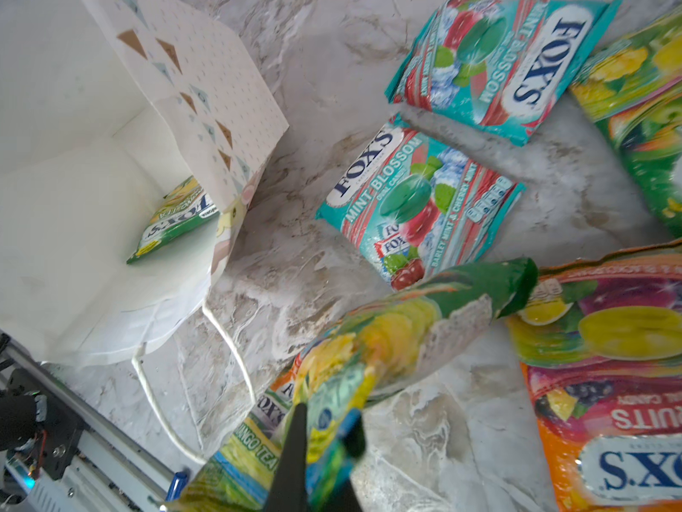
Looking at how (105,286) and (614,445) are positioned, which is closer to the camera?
(614,445)

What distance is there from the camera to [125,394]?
33.9 cm

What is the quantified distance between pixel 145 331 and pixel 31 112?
0.18 metres

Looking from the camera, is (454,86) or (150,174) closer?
(454,86)

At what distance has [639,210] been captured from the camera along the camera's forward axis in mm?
242

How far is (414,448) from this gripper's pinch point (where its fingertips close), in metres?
0.19

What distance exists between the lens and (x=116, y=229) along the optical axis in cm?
28.0

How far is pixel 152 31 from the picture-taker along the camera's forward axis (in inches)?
5.21

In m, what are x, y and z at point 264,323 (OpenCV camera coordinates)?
(-0.086, 0.069, 0.308)

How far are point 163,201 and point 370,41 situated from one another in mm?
324

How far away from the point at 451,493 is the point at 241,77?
0.36 metres

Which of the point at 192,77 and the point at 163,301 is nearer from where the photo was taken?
the point at 192,77

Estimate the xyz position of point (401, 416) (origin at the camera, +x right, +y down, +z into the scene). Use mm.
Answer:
(50, 127, 249)

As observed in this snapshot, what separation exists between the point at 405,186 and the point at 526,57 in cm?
14.2

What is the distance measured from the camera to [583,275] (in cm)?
21.4

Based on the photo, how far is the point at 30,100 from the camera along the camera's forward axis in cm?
18.6

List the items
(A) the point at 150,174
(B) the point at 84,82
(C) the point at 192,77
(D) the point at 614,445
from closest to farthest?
(C) the point at 192,77, (D) the point at 614,445, (B) the point at 84,82, (A) the point at 150,174

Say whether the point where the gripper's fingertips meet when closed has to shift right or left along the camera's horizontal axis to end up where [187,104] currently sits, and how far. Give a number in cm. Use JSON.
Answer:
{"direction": "left", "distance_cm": 6.7}

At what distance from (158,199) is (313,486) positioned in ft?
1.32

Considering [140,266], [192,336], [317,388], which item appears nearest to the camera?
[317,388]

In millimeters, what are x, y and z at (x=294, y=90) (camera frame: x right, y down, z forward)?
(-65, -210, 382)

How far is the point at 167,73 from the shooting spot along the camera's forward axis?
0.431 feet

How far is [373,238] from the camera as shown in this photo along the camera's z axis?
0.26 m

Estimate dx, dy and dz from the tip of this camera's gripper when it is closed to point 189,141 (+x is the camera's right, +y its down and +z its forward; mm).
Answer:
(-63, -102, 38)

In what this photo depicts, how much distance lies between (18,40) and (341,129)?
10.74 inches

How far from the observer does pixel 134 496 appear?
0.30 m

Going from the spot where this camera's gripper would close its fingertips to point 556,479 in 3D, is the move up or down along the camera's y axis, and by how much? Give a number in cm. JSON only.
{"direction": "down", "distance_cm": 8.7}
